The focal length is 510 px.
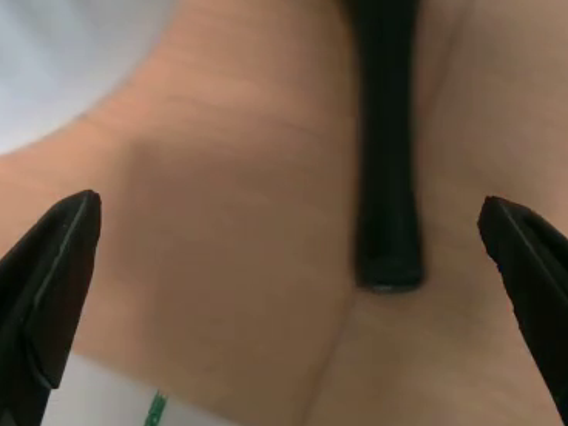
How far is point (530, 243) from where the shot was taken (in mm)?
107

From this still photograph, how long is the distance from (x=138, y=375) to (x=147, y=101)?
0.09 metres

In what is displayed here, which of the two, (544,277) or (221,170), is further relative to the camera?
(221,170)

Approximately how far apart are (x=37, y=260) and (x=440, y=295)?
12.2 centimetres

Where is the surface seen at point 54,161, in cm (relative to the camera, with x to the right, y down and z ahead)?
(-7.8, -1.8, 16.9)

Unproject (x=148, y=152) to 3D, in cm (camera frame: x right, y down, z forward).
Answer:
(-4.6, -2.1, 17.1)

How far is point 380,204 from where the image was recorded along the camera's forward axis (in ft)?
0.53

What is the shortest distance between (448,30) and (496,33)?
17mm

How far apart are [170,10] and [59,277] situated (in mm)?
126

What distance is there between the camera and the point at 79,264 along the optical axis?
10.6 centimetres

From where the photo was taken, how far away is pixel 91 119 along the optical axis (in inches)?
6.79

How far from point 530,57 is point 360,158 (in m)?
0.07

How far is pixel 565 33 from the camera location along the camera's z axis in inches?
7.24

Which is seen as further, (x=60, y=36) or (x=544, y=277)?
(x=60, y=36)

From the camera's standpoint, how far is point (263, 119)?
6.97 inches

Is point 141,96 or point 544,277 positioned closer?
point 544,277

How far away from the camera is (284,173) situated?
0.17 metres

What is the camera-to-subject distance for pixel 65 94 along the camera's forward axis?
6.76 inches

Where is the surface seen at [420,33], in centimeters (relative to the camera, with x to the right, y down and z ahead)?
(5.0, -6.6, 18.8)

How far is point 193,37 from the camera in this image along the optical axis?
183 mm

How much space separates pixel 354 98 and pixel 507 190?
0.06 m
